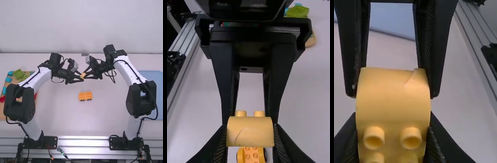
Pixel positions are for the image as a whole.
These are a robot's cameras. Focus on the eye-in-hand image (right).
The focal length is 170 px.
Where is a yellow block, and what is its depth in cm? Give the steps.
Position in the image: (392, 95)
Endpoints: (355, 114), (430, 114)
Span in the image = 430 - 355 = 75 px
Physical span ~ 3.2 cm
Distance from the camera = focal length * physical span / span in the image = 170 * 3.2 / 75 = 7.3 cm
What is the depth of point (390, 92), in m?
0.073
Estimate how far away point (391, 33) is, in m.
0.494
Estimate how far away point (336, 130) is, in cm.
28.0
